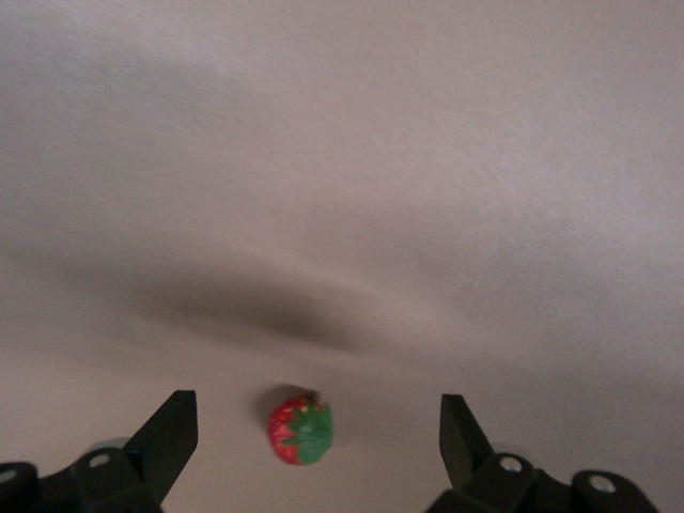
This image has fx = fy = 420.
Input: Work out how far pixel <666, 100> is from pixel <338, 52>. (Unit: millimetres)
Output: 145mm
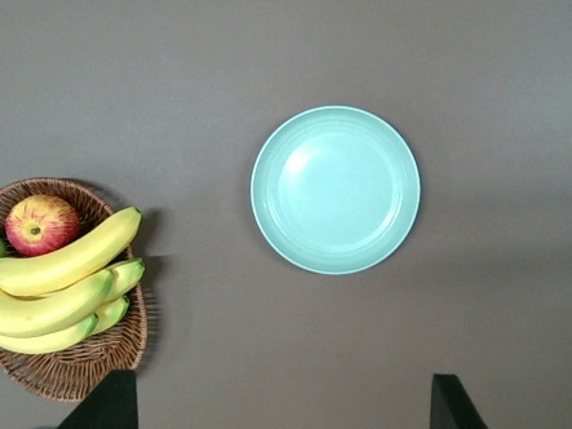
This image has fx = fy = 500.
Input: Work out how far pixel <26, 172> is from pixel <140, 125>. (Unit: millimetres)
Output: 156mm
